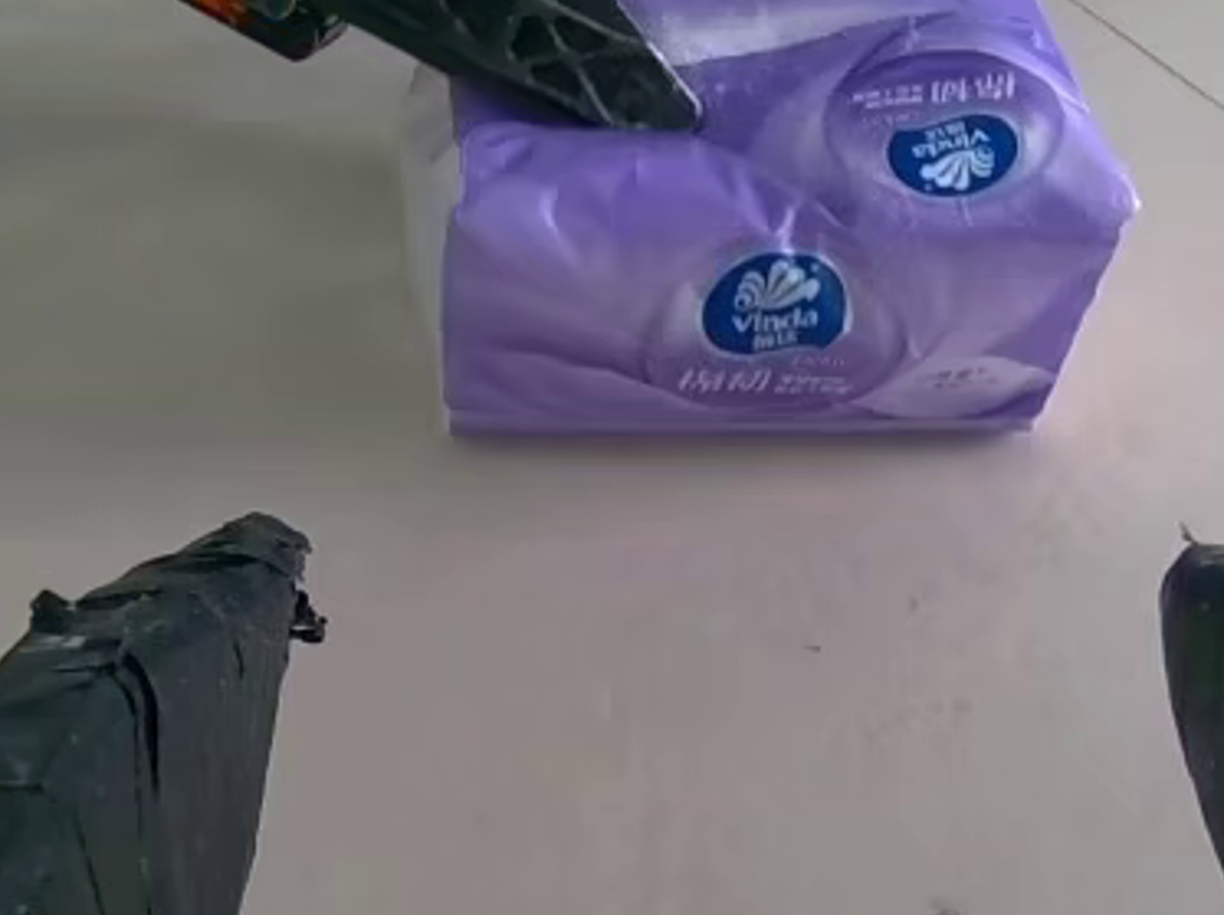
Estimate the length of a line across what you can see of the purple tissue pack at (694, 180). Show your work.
True span ≈ 13.6 cm
Edges: (408, 180), (1127, 180)
Span in pixels = 1127 - 408 = 719 px
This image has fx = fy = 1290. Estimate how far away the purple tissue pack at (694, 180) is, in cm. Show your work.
Depth = focal length * true span / span in pixels = 1290 * 13.6 / 719 = 24.4 cm
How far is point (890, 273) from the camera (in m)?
0.241
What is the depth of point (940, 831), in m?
0.210
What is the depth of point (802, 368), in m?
0.250
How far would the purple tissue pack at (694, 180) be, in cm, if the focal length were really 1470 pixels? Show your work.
Depth = focal length * true span / span in pixels = 1470 * 13.6 / 719 = 27.8 cm
